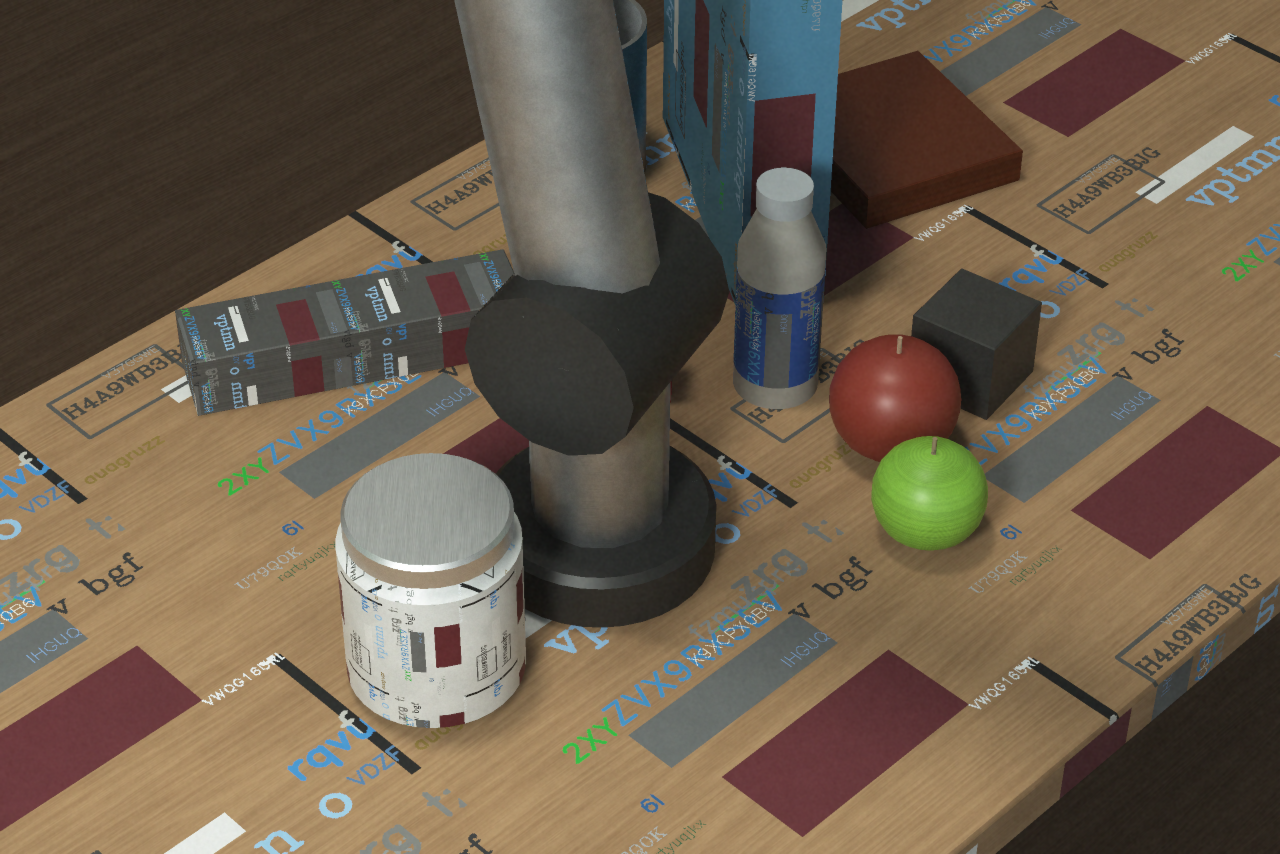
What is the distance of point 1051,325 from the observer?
1590 millimetres

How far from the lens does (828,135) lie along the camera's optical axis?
152.4 cm

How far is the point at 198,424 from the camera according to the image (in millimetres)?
1522

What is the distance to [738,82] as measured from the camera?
4.958 feet

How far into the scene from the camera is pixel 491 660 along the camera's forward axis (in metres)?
1.332

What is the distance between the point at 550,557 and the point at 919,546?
19.2cm

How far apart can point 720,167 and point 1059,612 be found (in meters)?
0.341

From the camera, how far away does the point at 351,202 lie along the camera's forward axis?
3064mm

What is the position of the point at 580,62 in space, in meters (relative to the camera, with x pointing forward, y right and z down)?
(1.230, -0.026, -0.161)

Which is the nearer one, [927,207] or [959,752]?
[959,752]

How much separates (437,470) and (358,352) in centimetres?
21.7

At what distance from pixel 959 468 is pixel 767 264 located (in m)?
0.152

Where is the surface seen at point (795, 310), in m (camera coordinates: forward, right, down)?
(1.489, 0.083, -0.062)

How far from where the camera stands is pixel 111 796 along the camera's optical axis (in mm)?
1321

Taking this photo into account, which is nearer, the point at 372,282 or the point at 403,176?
the point at 372,282

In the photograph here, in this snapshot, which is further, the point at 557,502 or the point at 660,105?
the point at 660,105

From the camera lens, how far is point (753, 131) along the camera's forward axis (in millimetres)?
1511
